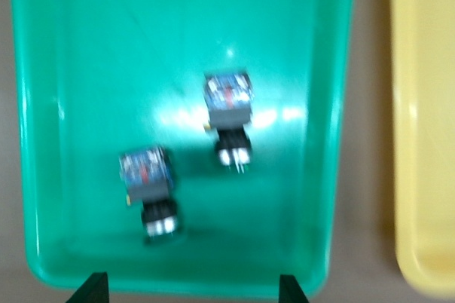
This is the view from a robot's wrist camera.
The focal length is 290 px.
**Question:** To put the green tray at column 112, row 65 dead centre, is aiming the camera a bit more to the left the correct fix?
**Answer:** yes

**Question:** Which side of the image has the green tray at column 112, row 65 in it, left or right?
**Answer:** left

